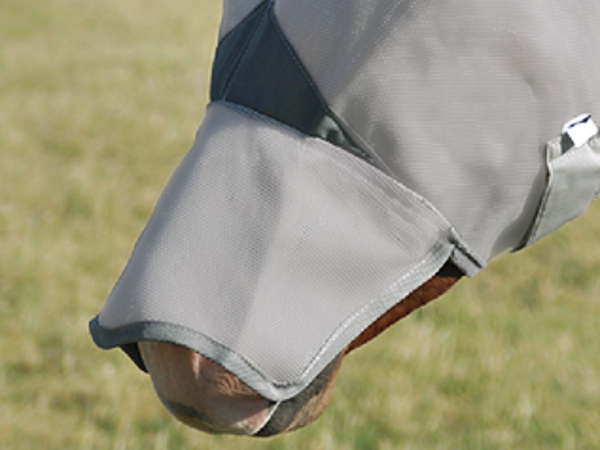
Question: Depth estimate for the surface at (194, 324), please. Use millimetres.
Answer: 1181 millimetres

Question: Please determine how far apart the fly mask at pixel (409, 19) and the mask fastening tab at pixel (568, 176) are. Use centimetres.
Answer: 17.4 centimetres

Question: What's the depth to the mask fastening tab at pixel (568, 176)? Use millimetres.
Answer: 1257 millimetres

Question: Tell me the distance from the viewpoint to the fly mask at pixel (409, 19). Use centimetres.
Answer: 119.7 centimetres

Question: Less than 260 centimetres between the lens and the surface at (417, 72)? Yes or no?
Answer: yes

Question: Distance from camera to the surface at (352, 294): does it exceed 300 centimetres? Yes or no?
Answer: no

